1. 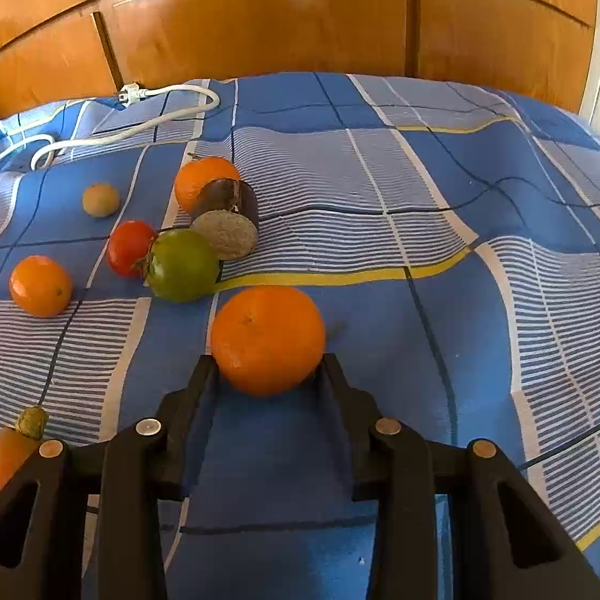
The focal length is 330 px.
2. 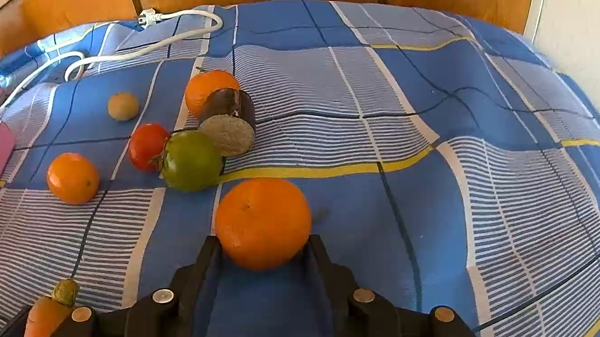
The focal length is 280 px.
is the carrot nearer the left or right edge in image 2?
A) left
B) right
A
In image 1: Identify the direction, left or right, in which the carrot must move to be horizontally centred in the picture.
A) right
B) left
A
